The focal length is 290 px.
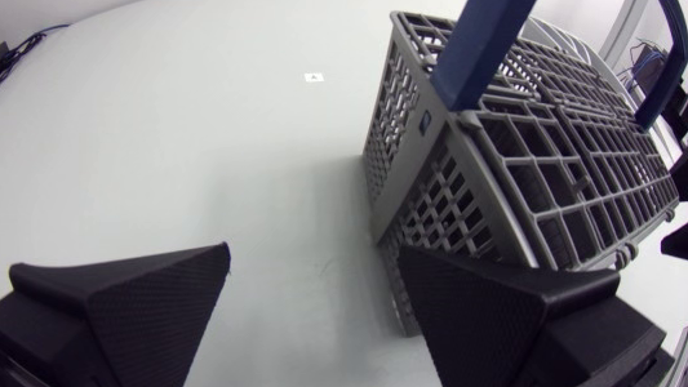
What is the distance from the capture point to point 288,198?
0.656ft

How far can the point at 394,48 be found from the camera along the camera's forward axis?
134 millimetres

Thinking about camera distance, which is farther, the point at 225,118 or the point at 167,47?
the point at 167,47

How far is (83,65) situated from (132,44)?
0.084 meters

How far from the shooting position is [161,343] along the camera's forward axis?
0.192ft

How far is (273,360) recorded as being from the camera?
14.2 cm

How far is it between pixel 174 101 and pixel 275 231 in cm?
17.0

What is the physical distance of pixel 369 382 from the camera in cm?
14.3

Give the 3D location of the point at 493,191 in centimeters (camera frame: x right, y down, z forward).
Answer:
(4.6, 0.0, 8.2)

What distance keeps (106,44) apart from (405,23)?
0.443 metres

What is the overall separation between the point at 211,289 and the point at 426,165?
0.096 metres

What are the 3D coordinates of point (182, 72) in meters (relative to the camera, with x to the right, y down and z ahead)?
(-0.171, -0.129, 0.260)

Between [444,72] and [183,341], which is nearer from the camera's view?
[183,341]

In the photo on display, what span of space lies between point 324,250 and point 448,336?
11.4 cm

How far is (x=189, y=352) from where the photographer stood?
72 millimetres

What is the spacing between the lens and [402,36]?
119mm

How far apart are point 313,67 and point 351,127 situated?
95mm

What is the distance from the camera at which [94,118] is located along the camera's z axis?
212 millimetres

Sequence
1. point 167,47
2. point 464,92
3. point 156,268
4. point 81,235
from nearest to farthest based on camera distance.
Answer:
point 156,268 → point 464,92 → point 81,235 → point 167,47

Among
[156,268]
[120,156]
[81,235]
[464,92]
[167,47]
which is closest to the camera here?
[156,268]

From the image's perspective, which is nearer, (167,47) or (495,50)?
(495,50)

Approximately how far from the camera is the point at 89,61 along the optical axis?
0.264 metres

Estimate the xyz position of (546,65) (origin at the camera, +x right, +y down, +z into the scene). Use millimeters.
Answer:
(133, -79, 142)
